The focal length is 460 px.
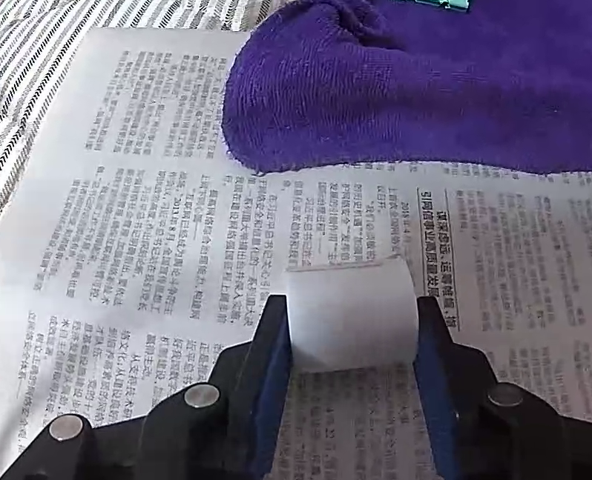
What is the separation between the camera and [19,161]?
15.7cm

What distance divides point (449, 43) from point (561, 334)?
13.3 centimetres

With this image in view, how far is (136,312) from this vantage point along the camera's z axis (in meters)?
0.130

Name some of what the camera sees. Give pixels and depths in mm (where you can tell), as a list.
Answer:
- white paper roll [352, 318]: 104 mm
- newspaper [179, 154]: 156 mm
- striped bed cover [8, 65]: 184 mm
- purple towel [506, 65]

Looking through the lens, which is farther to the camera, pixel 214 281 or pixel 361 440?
pixel 214 281

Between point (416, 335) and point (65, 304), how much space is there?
0.104m

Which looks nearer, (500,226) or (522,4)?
(500,226)

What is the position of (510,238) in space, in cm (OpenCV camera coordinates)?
(7.3, 0.0, 14.5)

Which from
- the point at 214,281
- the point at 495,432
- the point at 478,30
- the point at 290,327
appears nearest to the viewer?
the point at 495,432

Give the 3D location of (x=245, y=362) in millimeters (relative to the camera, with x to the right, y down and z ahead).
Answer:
(-10, 25, 91)

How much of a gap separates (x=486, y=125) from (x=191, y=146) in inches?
4.09

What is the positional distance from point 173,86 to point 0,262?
3.74 inches

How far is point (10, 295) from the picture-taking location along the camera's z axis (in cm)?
13.0

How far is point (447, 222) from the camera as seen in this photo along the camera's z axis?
147 millimetres

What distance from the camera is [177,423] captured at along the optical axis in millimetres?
73

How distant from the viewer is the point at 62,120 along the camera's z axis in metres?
0.162

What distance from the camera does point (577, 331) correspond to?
128 mm

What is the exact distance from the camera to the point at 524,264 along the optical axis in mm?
140
